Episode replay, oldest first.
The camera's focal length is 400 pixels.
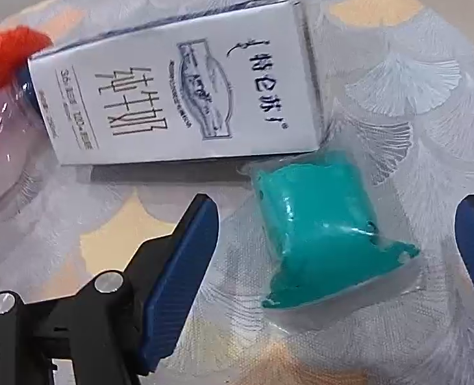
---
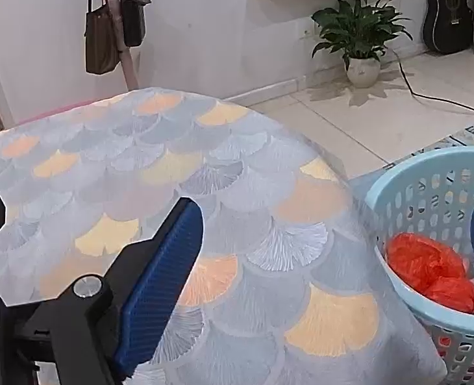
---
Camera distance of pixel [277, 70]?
approximately 2051mm
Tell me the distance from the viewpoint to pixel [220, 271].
approximately 262mm
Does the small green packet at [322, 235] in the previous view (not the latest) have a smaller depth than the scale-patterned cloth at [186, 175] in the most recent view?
yes
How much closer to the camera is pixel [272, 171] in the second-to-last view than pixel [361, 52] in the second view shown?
1740mm
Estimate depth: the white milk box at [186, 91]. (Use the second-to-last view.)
approximately 145mm
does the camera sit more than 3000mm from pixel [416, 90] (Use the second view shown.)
no
